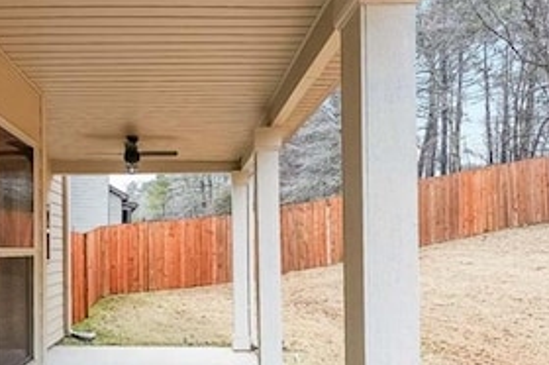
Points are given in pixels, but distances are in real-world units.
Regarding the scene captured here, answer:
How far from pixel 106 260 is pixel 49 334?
13.9 ft

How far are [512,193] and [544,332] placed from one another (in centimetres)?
559

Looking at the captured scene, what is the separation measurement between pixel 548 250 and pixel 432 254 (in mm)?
1907

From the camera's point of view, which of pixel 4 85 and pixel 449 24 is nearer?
pixel 4 85

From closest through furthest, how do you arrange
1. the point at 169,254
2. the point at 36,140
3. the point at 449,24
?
the point at 36,140
the point at 169,254
the point at 449,24

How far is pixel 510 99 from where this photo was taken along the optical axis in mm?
15370

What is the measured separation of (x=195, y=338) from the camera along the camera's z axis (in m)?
7.98

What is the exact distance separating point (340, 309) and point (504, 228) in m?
4.52

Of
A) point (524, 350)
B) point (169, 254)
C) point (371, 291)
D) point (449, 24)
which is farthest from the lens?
point (449, 24)

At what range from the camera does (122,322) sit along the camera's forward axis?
29.3 ft

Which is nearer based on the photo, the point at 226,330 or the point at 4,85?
the point at 4,85

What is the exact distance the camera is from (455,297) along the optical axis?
833 centimetres

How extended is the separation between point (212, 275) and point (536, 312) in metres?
7.01

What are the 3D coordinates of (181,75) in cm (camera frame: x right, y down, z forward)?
(-67, -72, 370)

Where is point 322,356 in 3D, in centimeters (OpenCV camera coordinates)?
(58, 227, 678)

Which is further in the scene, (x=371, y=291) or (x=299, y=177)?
(x=299, y=177)

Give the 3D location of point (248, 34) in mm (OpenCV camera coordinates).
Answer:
(-179, -798, 3059)

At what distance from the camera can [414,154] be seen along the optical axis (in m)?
1.86

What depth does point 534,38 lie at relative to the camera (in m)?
13.7

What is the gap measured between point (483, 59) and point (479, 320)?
954cm

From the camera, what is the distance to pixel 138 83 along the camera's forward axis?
3.87 meters

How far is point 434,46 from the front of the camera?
1542 centimetres

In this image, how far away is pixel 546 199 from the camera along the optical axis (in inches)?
456
